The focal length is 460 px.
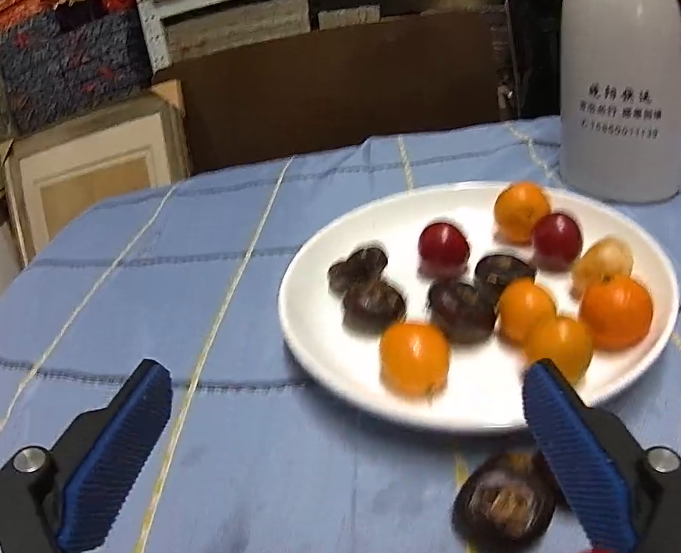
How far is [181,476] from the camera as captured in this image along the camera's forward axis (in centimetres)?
22.3

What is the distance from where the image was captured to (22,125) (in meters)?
1.19

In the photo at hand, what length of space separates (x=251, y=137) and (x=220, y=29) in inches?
12.44

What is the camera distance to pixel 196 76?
41.80 inches

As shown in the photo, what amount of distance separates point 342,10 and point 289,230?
884 millimetres

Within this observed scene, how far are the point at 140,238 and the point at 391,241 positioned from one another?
30.0cm

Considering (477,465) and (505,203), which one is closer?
(477,465)

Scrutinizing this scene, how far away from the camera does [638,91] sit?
1.041ft

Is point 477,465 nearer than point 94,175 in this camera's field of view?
Yes

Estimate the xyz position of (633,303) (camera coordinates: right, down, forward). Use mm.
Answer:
(159, 18, 212)

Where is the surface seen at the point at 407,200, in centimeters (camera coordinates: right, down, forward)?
(5.7, -6.4, 38.3)

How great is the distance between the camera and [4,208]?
1.19 meters

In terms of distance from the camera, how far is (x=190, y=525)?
196mm

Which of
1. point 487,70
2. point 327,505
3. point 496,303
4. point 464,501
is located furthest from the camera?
point 487,70

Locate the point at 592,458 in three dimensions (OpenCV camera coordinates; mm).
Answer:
(49, 37, 75)

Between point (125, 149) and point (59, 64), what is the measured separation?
42.1 cm

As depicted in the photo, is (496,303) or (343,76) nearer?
(496,303)

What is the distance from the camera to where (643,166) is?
35.2 centimetres

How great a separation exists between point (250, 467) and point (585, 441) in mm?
187

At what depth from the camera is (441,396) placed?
233mm

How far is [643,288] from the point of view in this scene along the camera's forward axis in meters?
0.22

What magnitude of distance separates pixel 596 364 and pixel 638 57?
278 millimetres

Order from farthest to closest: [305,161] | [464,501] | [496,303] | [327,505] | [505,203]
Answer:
[305,161], [505,203], [496,303], [327,505], [464,501]
